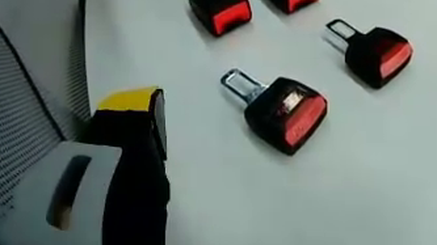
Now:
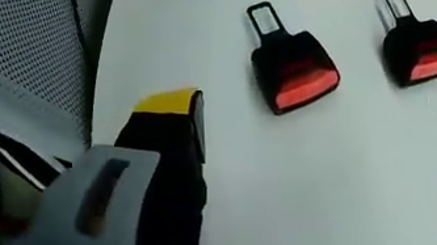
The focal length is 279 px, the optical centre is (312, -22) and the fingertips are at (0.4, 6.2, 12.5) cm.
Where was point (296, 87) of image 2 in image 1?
[296, 123]
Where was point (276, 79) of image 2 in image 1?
[277, 123]
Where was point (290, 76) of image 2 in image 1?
[286, 116]
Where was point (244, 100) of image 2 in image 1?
[256, 154]
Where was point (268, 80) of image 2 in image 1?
[268, 129]
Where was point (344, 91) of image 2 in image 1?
[333, 111]
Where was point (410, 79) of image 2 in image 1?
[381, 78]
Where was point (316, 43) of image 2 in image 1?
[295, 82]
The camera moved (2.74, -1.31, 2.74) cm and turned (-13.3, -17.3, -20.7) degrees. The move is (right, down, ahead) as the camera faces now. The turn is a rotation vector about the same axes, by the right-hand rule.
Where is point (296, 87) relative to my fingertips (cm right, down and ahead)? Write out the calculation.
Same point in image 1: (296, 123)
Lens distortion: too large to triangulate
Depth by eye ≈ 17.1 cm
Right of the camera ≈ -1.0 cm
Down from the camera ≈ 7.1 cm
From the fingertips = (right, down, depth) - fingertips = (-1.0, 7.1, 17.1) - (0.4, 6.2, 12.5) = (-1.4, 0.9, 4.6) cm
Between the fingers? no
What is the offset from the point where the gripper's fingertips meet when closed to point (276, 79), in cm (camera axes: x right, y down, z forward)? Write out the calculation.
Same point in image 1: (277, 123)
Lens distortion: too large to triangulate
Depth by eye ≈ 17.4 cm
Right of the camera ≈ -2.4 cm
Down from the camera ≈ 6.6 cm
From the fingertips = (right, down, depth) - fingertips = (-2.4, 6.6, 17.4) - (0.4, 6.2, 12.5) = (-2.8, 0.4, 4.9) cm
Between the fingers? no
